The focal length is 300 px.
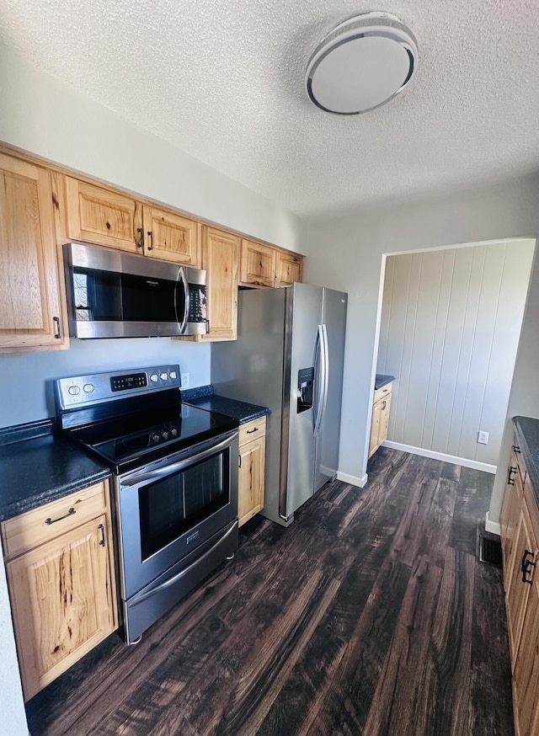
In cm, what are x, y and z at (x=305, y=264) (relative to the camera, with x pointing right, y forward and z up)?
(35, 299, 103)

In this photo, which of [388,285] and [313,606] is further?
[388,285]

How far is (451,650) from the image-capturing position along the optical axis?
1482 millimetres

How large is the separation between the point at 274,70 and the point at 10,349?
153cm

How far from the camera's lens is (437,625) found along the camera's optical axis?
1.61 metres

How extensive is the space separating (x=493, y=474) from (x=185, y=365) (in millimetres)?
3320

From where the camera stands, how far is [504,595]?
177 centimetres

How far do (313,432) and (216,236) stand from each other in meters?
1.65

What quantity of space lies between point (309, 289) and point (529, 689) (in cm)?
212

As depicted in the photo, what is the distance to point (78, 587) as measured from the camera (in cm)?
129

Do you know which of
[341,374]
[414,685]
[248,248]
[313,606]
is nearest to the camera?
[414,685]

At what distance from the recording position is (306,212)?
8.79 ft

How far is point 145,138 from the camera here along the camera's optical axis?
1.57m

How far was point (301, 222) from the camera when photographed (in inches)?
111

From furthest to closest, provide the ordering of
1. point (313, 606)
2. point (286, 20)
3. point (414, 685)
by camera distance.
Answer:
point (313, 606) > point (414, 685) > point (286, 20)

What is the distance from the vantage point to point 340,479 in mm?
3025

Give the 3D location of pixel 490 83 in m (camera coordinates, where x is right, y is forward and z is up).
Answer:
(0.87, 1.19, 1.11)

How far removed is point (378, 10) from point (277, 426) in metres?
2.04

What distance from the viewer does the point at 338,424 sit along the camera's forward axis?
288 cm

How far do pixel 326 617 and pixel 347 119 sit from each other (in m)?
2.53

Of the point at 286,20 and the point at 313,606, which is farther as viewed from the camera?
the point at 313,606

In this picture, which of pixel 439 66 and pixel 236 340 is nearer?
pixel 439 66

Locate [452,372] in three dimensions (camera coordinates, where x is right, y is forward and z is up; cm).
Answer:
(204, 337, -5)
